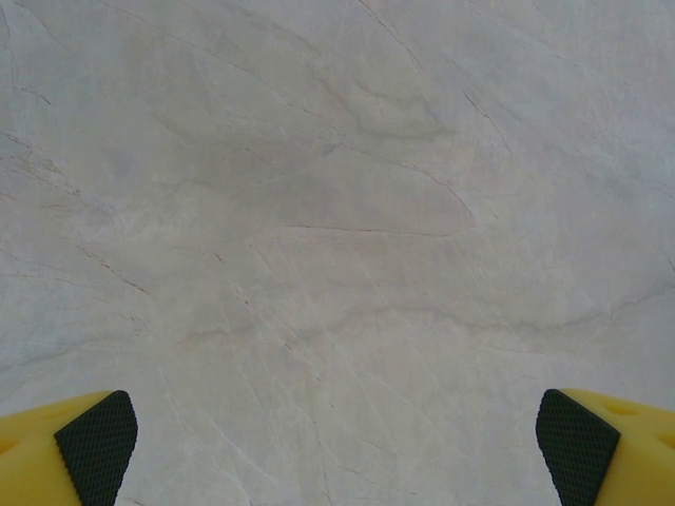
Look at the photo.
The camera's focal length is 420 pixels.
Checking the spot at column 385, row 189 against the spot at column 578, row 119, the farther from the camera turns out to be the spot at column 578, row 119.
Relative to the camera, the spot at column 230, row 151 sits at a depth of 9.0 in.
As far as I can tell, the spot at column 565, row 468 is 3.3 in from the camera.
Looking through the camera, the spot at column 328, row 208 is about 9.3 in away.
As the crow flies, the spot at column 578, row 119 to the spot at column 230, row 151 is 9.5 in.
